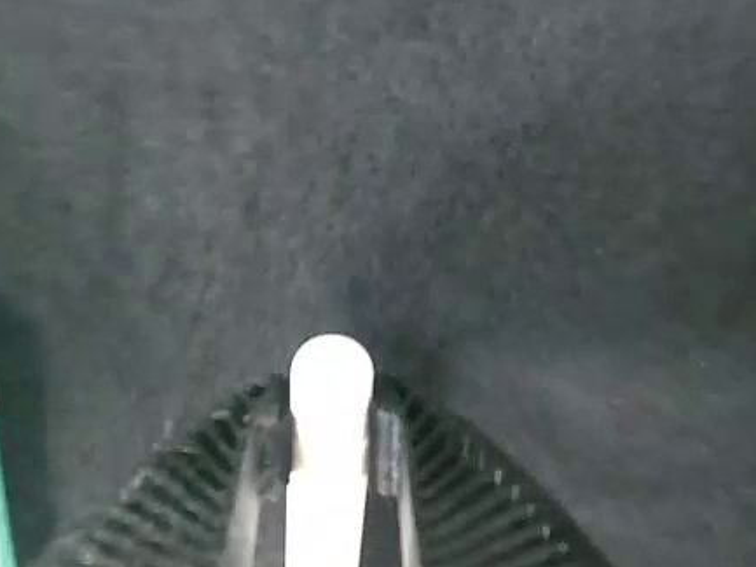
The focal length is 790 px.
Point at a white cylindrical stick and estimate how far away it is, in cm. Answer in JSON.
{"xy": [330, 372], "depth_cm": 12.2}
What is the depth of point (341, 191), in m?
0.121
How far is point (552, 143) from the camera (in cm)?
11.6
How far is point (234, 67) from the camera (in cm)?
11.3
